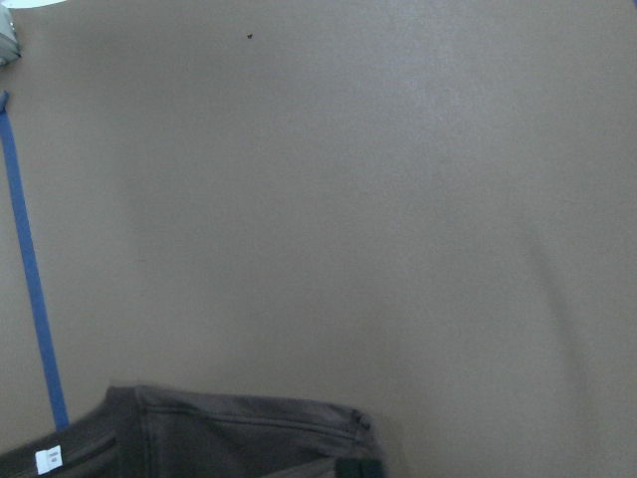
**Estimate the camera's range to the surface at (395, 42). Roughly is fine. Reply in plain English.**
The depth is 277mm.

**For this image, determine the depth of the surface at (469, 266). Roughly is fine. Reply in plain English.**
254mm from the camera.

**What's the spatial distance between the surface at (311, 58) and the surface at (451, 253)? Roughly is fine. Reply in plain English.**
Just about 146mm.

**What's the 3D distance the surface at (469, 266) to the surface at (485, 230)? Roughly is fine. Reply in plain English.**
Looks like 22mm.

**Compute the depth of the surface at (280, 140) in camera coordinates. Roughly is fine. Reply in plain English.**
The camera is 282mm from the surface at (280, 140).

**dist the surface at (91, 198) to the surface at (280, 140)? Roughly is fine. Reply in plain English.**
Close to 131mm.

